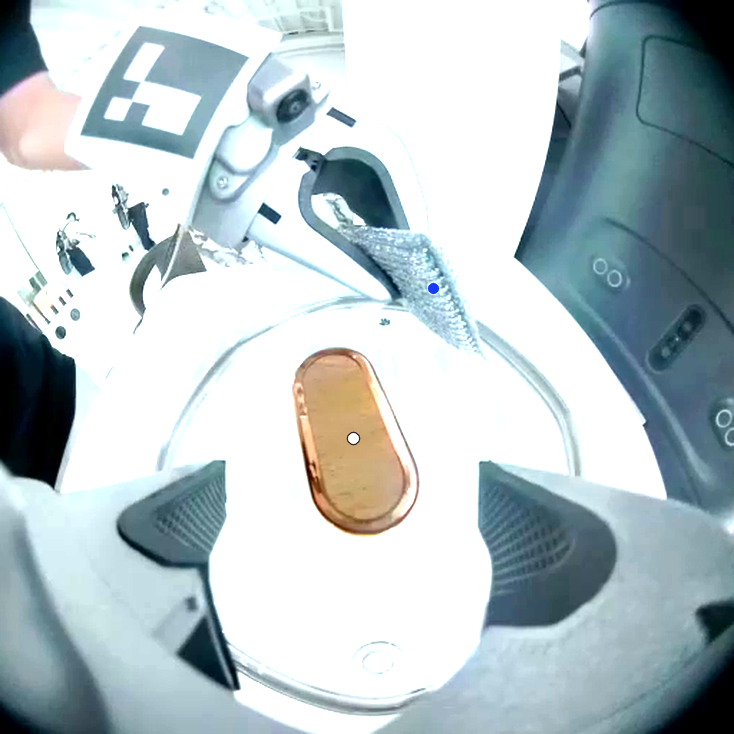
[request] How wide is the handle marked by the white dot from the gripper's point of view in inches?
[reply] 1.4
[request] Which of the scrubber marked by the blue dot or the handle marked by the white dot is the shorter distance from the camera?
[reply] handle
